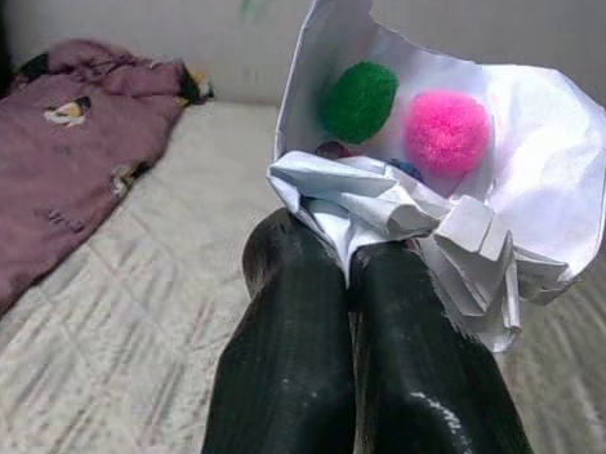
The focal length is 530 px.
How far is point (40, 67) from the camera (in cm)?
134.5
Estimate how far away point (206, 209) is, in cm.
92.9
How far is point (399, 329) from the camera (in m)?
0.066
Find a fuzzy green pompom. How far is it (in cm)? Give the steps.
Pixel: (360, 102)
Endpoints: (339, 139), (377, 63)
Apparent span = sqrt((377 - 339)^2 + (139 - 63)^2) = 85 px
Actual span: about 2.2 cm
Distance = focal length * actual span / apparent span = 530 * 2.2 / 85 = 13.7 cm
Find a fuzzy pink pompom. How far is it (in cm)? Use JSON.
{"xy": [448, 133], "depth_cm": 13.4}
